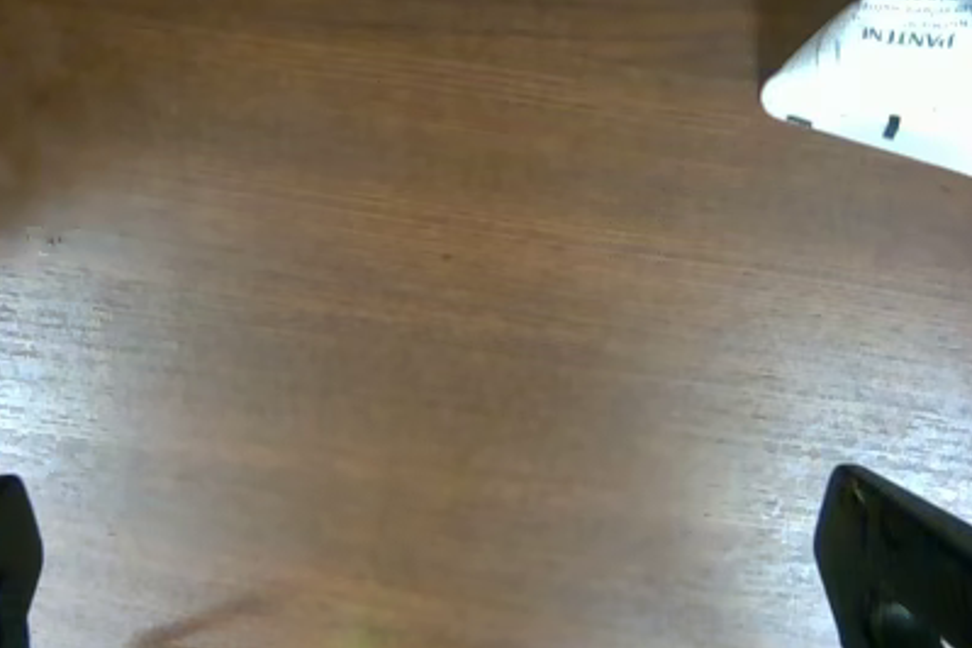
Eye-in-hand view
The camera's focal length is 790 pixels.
Operator: What's the fingertip-to-target distance if the target is the tube at (914, 76)? Tell me briefly.
Robot: It measures 184mm.
